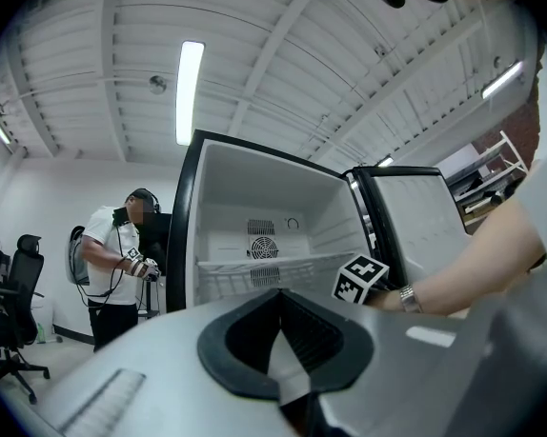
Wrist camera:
How far away does the spot at (x=327, y=228) sit from the point where this was shot (metres)? Digits only. -> 0.43
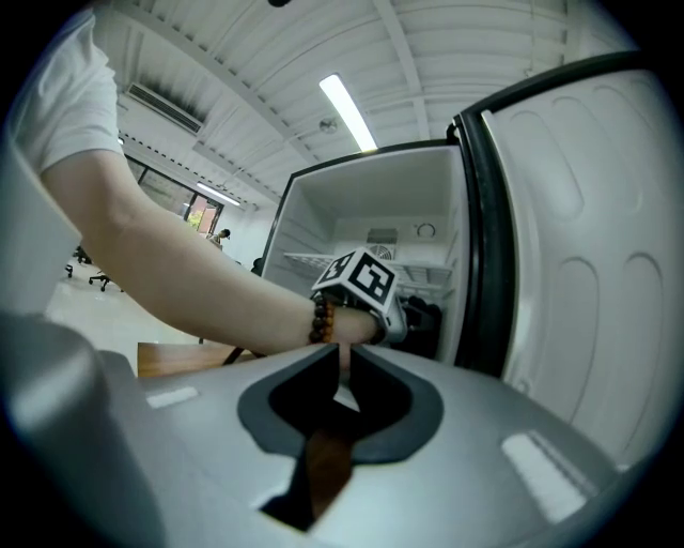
How far away does the spot at (x=233, y=319) sit from the point where this was shot (metres)? Digits only. -> 0.12
